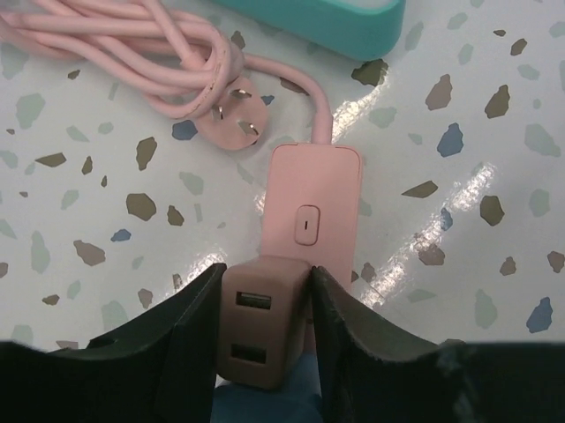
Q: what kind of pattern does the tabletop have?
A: terrazzo-style speckles
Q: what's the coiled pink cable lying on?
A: the speckled white surface
Q: Camera-to-spot at pixel (521,93) range in meters? Tell me briefly.
A: That's 0.181 m.
Q: Nearer to camera: the plug at pixel (256,335), or the pink power strip at pixel (316,189)? Tell me briefly.
A: The plug is closer.
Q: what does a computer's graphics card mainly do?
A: renders images for the display
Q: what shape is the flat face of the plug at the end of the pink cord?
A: round
